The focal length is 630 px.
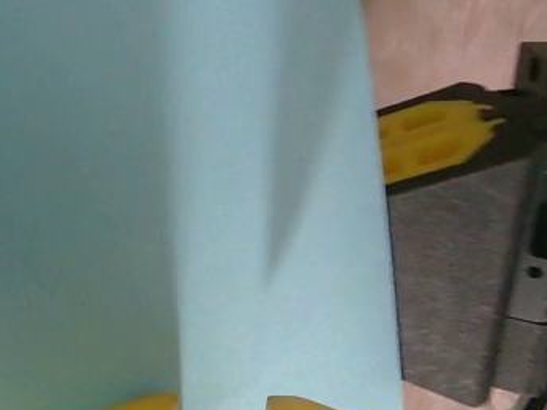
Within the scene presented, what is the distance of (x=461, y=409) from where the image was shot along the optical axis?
34.0 cm

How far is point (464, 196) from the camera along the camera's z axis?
0.119 m

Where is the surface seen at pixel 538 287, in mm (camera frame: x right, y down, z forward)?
(53, 16, 130)

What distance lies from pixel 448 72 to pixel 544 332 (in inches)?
5.97

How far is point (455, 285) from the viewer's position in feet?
0.420

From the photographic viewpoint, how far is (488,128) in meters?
0.131

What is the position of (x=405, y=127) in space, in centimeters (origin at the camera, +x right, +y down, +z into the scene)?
(3.0, -1.8, 14.8)

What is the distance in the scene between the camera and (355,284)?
121 millimetres

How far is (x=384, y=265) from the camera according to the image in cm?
12.5

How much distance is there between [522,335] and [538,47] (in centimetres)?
7.9

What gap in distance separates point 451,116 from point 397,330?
49 mm

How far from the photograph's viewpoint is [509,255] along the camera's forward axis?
0.408 ft

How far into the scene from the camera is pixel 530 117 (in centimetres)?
12.8

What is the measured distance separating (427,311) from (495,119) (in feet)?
0.138

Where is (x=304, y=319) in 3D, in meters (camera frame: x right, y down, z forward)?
(0.005, 0.020, 0.114)

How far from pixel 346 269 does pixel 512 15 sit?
0.245 meters

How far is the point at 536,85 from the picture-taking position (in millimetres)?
163
